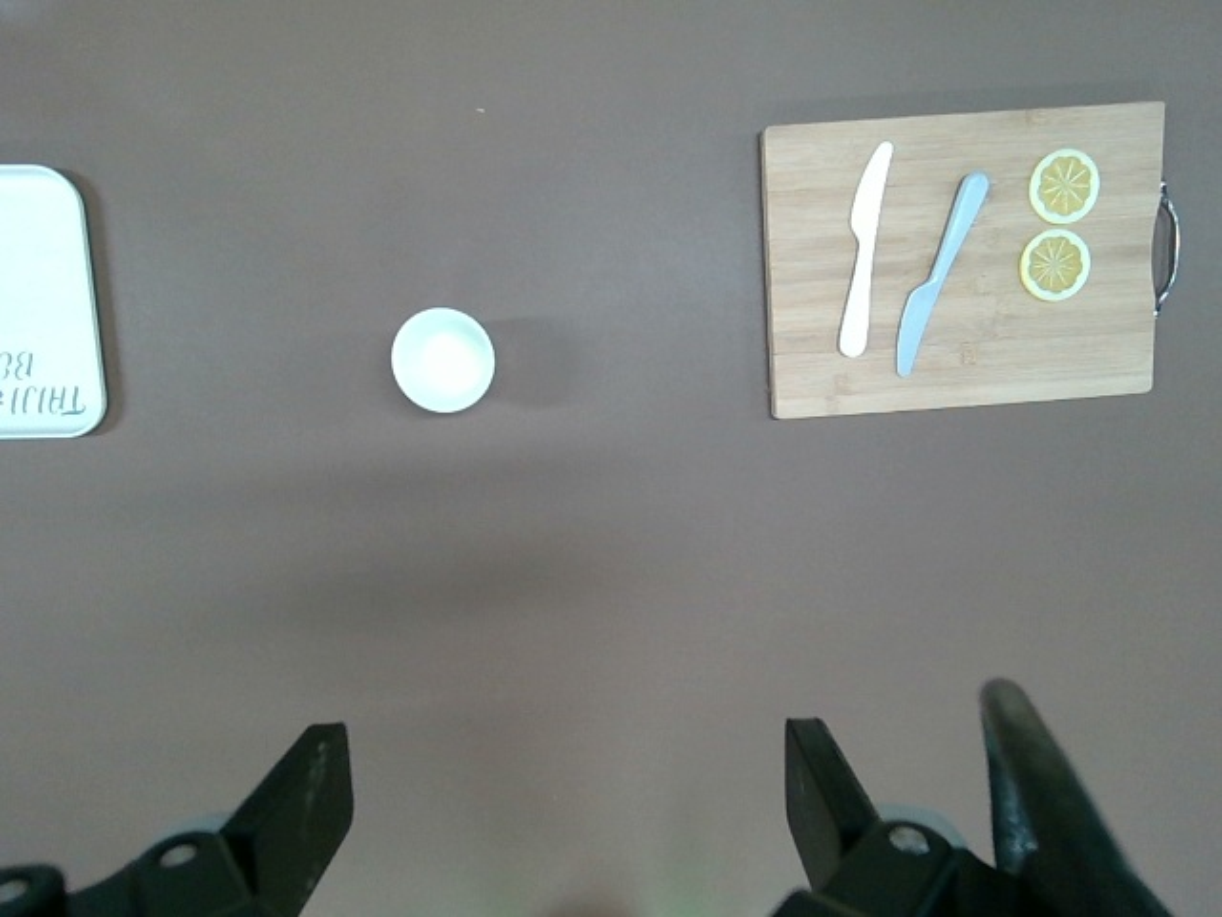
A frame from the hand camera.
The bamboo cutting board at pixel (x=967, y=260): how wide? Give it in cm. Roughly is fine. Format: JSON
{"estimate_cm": 33}
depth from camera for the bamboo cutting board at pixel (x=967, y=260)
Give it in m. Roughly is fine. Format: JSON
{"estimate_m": 0.61}
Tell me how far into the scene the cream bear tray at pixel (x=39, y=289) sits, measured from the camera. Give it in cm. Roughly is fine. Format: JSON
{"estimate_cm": 61}
